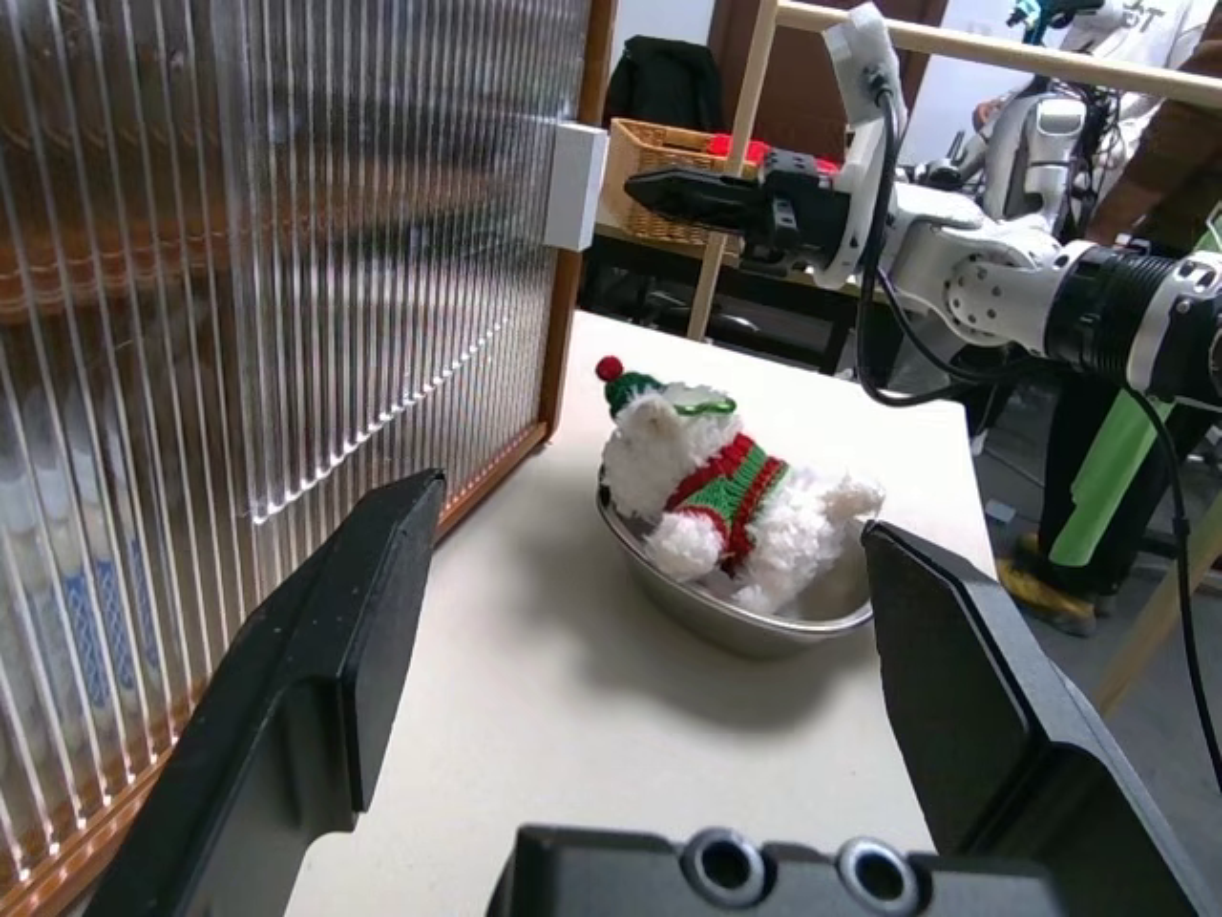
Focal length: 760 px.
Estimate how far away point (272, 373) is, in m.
0.218
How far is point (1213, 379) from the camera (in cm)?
31.2
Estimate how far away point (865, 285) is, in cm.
39.4
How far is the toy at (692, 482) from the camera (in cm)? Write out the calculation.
Real span ≈ 12.7 cm
Edge pixels: (613, 435), (833, 566)
Apparent span = √((833 - 613)² + (566 - 435)²) = 256 px
Distance = focal length · real span / apparent span = 760 · 12.7 / 256 = 37.7 cm
